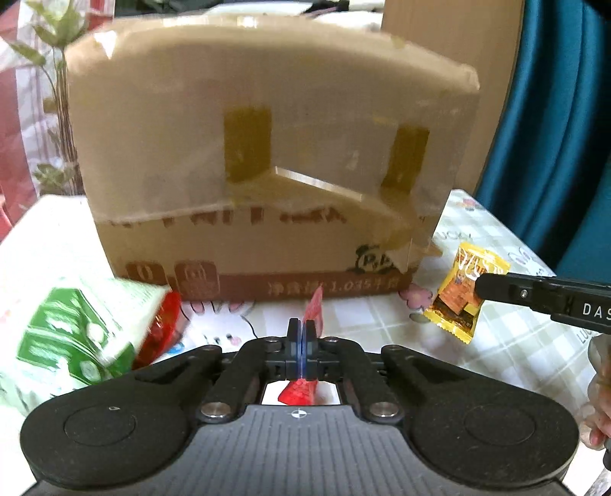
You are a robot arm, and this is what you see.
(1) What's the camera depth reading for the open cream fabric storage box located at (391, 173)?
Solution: not visible
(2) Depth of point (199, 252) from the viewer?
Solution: about 215 mm
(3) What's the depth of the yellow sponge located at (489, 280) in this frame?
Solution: no yellow sponge in view
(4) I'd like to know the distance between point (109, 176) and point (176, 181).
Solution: about 50 mm
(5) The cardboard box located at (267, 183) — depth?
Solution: about 186 mm
